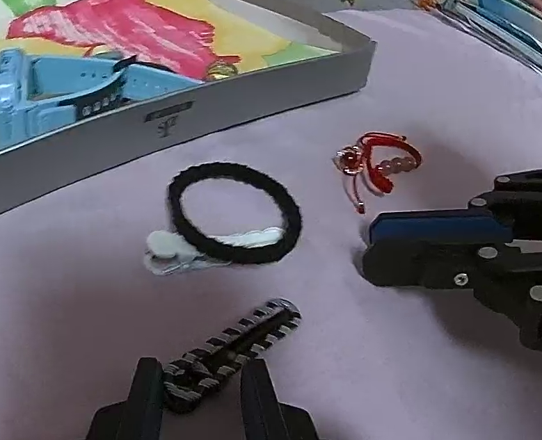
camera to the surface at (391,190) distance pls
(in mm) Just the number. 203
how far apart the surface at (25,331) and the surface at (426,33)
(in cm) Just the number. 51.3
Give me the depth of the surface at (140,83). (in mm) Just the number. 202
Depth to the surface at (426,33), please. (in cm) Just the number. 46.3
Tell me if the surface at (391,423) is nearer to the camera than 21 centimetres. yes
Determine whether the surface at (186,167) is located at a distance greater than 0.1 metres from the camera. yes
